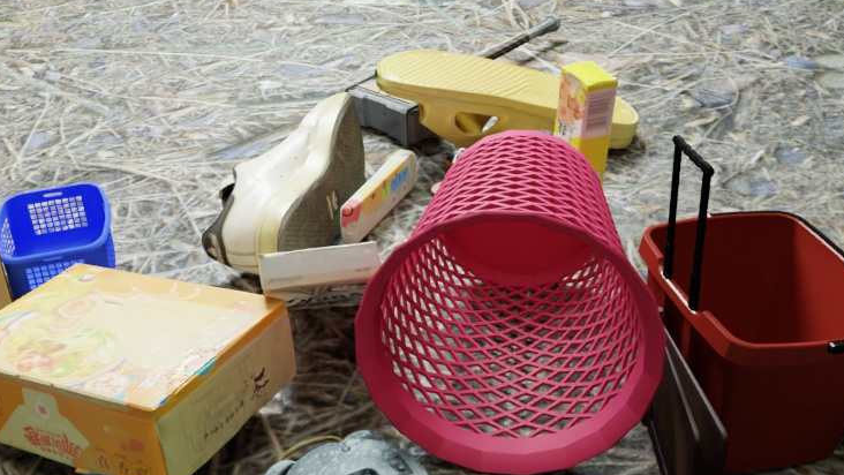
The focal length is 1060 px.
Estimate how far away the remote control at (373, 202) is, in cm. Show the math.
Opposite edges: (416, 157), (341, 235)
Physical span parallel to the image plane: about 9.7 cm
Span in pixels = sqrt((416 - 341)^2 + (235 - 157)^2) = 108 px
Distance = focal length * physical span / span in pixels = 1060 * 9.7 / 108 = 95.2 cm
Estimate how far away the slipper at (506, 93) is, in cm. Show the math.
Opposite edges: (376, 84), (638, 118)
Physical span parallel to the image plane: about 25.5 cm
Span in pixels = sqrt((638 - 376)^2 + (118 - 84)^2) = 264 px
Distance = focal length * physical span / span in pixels = 1060 * 25.5 / 264 = 102.4 cm
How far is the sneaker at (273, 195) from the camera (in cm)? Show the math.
Opposite edges: (206, 253), (361, 133)
Physical span parallel to the image plane: about 17.5 cm
Span in pixels = sqrt((361 - 206)^2 + (253 - 133)^2) = 196 px
Distance = focal length * physical span / span in pixels = 1060 * 17.5 / 196 = 94.6 cm
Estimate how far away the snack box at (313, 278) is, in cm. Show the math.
Opposite edges: (259, 276), (381, 261)
Physical span parallel to the image plane: about 9.0 cm
Span in pixels = sqrt((381 - 259)^2 + (276 - 261)^2) = 123 px
Distance = focal length * physical span / span in pixels = 1060 * 9.0 / 123 = 77.6 cm
